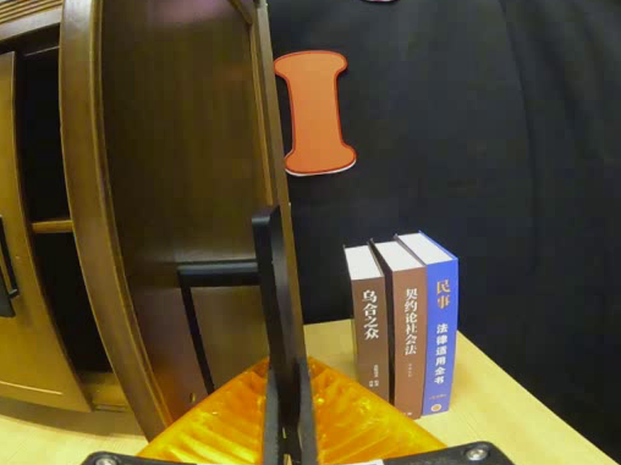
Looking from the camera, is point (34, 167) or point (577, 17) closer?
point (34, 167)

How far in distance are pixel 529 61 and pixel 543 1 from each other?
0.187 m

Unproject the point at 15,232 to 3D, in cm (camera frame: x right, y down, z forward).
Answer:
(-33.0, 1.4, 35.2)

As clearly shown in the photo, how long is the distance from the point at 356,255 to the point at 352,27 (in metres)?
0.636

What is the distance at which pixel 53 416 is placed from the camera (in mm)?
516

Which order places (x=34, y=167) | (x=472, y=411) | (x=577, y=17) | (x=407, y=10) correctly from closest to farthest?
1. (x=34, y=167)
2. (x=472, y=411)
3. (x=577, y=17)
4. (x=407, y=10)

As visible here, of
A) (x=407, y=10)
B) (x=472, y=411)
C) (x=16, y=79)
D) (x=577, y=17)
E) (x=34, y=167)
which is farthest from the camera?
(x=407, y=10)

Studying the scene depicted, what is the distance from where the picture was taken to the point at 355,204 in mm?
892

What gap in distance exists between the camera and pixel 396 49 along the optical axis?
815mm

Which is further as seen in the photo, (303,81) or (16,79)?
(303,81)

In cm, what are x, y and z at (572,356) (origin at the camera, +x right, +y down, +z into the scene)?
(66.4, 38.5, 78.5)

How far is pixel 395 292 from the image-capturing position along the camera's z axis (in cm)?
44.2

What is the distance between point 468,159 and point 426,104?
18.0 cm

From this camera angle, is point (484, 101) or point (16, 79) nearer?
point (16, 79)

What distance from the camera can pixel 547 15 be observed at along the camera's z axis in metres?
0.685

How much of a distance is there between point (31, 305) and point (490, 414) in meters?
0.620

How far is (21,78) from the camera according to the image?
32.3cm

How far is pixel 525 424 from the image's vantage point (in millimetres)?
414

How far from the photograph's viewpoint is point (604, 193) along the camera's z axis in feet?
2.230

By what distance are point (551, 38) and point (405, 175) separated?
545 mm

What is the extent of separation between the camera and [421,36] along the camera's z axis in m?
0.809

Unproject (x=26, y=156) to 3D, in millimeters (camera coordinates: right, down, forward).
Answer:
(-325, -87, 355)

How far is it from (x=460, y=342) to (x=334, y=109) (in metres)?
0.628
